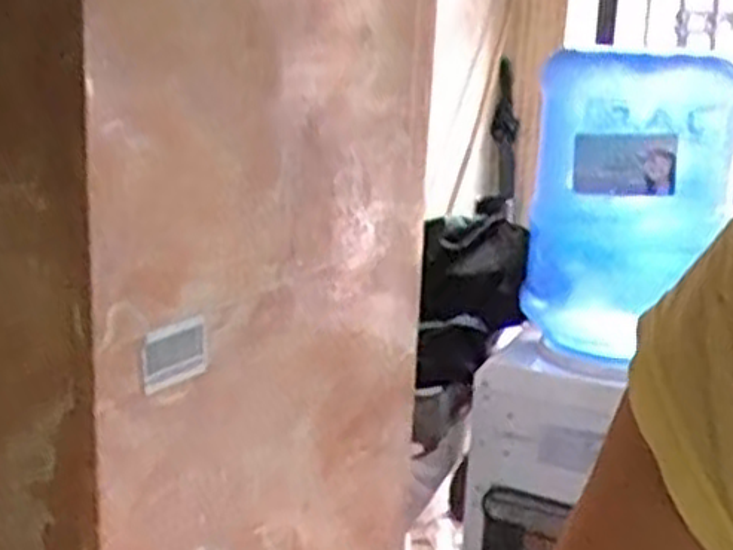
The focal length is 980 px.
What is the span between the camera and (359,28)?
741 mm

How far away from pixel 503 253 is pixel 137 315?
107.3cm

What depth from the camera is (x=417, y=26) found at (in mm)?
826

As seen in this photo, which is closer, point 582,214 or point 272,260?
point 272,260

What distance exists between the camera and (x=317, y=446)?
0.779 meters

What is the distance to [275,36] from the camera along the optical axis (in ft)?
2.160

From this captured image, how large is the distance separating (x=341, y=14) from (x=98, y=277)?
0.964ft

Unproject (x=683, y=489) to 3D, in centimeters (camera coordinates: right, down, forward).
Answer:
(8.3, 5.6, 25.9)

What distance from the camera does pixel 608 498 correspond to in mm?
295

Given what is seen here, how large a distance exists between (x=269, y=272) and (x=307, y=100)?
0.416ft

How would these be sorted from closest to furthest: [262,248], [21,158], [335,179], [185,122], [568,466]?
[21,158] < [185,122] < [262,248] < [335,179] < [568,466]

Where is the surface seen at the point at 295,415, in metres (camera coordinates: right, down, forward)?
(-0.055, 0.107, 0.745)

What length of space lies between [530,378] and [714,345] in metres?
1.092

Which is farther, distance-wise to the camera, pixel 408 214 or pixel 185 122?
pixel 408 214

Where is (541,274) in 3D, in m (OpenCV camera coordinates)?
(0.238, -0.001, 1.340)

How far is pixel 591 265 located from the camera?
1352mm

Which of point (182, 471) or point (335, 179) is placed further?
point (335, 179)

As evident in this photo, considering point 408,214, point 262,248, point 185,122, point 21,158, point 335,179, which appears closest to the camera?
point 21,158

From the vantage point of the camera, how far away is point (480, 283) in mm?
1545

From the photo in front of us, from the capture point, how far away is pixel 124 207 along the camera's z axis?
559mm

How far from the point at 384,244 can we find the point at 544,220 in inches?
21.46

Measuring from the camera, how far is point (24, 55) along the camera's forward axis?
0.474 m

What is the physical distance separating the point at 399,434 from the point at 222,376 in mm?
278
